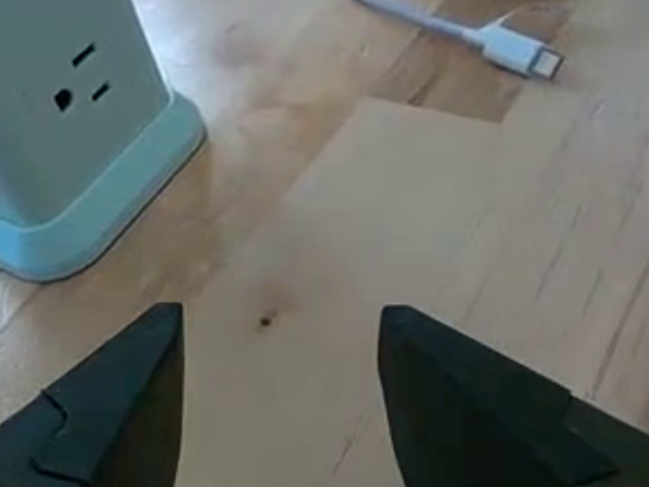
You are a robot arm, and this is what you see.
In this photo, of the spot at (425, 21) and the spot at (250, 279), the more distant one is the spot at (425, 21).
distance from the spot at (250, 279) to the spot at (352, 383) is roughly four centimetres
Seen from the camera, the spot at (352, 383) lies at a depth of sixteen centimetres.
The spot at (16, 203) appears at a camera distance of nineteen centimetres.
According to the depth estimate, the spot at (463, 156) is twenty-one centimetres from the camera.
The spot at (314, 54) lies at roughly twenty-six centimetres from the camera.
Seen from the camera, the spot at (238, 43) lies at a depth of twenty-seven centimetres.
